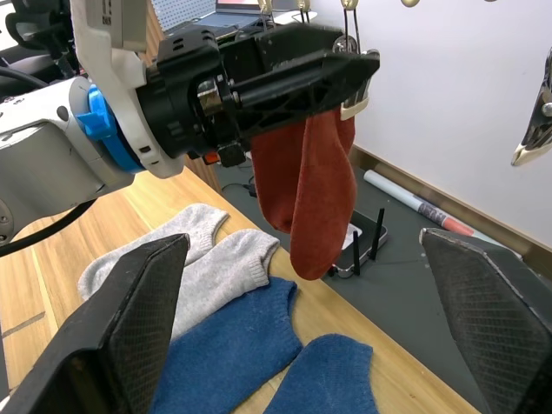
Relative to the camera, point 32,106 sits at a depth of 15.6 centimetres.
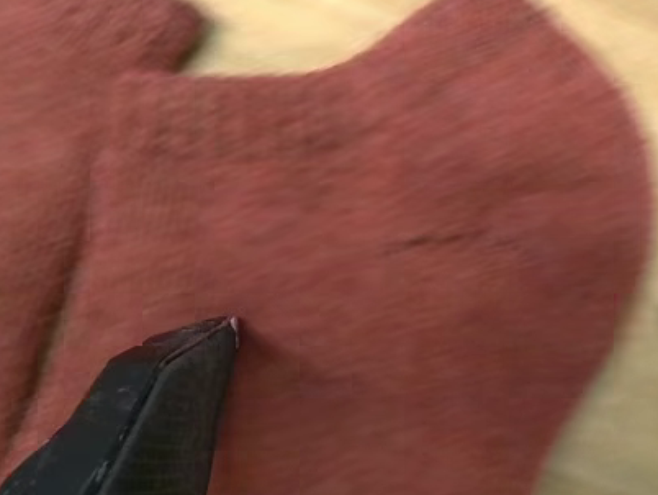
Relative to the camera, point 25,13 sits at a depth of 12.0 centimetres.
